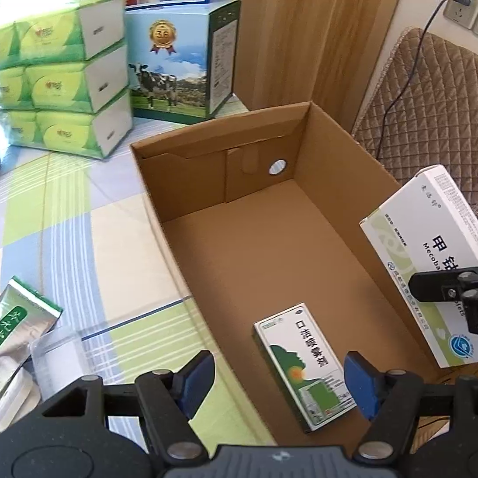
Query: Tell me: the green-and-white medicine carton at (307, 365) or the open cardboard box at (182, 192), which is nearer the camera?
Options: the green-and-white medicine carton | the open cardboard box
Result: the green-and-white medicine carton
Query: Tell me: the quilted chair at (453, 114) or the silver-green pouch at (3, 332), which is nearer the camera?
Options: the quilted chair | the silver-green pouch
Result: the silver-green pouch
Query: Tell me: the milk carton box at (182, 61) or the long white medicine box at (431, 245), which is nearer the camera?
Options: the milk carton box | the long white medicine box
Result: the long white medicine box
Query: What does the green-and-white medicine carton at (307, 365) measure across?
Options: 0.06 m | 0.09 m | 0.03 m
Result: 0.06 m
